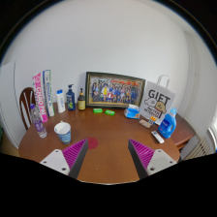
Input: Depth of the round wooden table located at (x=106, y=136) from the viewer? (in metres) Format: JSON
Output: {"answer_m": 0.536}
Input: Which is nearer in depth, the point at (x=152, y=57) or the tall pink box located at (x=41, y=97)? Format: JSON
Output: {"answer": "tall pink box located at (x=41, y=97)"}
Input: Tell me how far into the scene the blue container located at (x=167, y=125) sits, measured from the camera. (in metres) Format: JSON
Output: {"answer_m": 0.536}
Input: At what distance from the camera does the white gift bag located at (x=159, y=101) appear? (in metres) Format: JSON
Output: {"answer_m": 0.654}
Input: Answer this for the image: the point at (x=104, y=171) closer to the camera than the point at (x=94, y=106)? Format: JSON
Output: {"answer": true}
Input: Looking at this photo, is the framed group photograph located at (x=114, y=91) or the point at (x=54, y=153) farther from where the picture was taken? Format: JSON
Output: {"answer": "framed group photograph located at (x=114, y=91)"}
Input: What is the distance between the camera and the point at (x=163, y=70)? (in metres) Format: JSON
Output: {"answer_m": 0.842}
